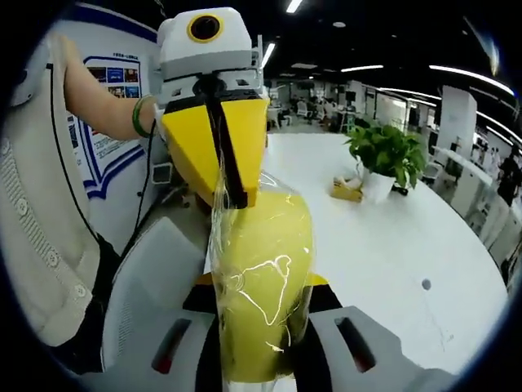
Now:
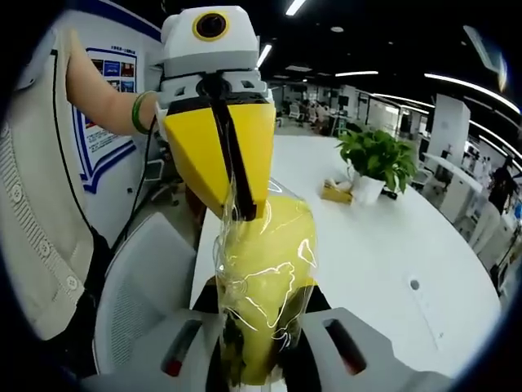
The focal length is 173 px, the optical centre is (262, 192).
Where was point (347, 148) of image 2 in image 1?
[356, 144]
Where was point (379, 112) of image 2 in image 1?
[387, 106]
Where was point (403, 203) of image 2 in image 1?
[414, 199]
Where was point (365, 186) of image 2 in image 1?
[375, 183]
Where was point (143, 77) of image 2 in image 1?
[147, 82]
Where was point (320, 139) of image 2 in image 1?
[328, 136]
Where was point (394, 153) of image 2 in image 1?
[403, 148]
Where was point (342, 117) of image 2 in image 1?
[350, 113]
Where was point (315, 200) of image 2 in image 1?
[324, 198]
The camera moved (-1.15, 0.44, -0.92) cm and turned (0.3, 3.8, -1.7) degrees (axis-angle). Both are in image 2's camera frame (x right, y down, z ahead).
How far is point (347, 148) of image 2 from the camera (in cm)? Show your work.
Same point in image 1: (356, 144)
Lens distortion: too large to triangulate
Estimated depth ~ 64.3 cm
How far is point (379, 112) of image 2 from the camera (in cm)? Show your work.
Same point in image 1: (387, 106)
Lens distortion: too large to triangulate
Estimated depth ~ 434.1 cm
